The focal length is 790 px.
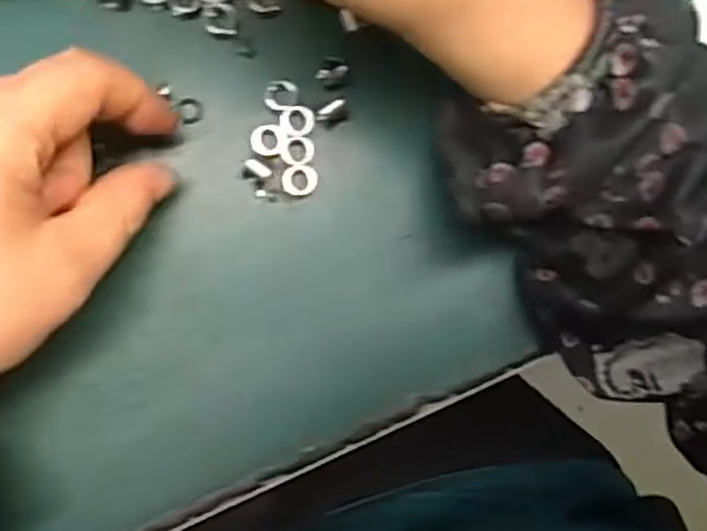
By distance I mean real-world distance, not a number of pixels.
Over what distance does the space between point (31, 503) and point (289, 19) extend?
0.18m

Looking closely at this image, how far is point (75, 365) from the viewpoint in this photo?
268 millimetres

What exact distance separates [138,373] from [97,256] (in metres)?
0.06

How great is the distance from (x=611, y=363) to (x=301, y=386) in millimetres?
108

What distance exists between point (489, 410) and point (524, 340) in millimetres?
209

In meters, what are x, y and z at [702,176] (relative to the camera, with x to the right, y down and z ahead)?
(0.096, -0.025, 0.212)

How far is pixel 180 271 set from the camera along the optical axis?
0.901ft

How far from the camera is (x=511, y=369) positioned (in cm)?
28.4

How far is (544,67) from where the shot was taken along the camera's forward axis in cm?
19.7

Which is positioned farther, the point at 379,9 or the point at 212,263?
the point at 212,263

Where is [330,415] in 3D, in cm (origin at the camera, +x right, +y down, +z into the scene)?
(-0.8, 5.2, 27.4)

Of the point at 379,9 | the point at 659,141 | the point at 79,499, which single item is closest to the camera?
the point at 379,9

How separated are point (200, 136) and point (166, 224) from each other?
32mm

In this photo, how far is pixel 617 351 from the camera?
0.873 feet

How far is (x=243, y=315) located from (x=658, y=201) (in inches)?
5.57

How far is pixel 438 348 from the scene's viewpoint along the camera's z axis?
0.28 m

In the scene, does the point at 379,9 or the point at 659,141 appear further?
the point at 659,141

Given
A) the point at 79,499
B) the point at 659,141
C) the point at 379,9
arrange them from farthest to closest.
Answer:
the point at 79,499, the point at 659,141, the point at 379,9

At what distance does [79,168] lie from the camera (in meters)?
0.23

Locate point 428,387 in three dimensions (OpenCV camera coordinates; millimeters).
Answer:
(26, 43, 278)

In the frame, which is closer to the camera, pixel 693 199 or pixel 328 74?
pixel 693 199

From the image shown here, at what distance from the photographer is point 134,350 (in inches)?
10.70

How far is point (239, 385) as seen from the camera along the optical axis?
0.28m
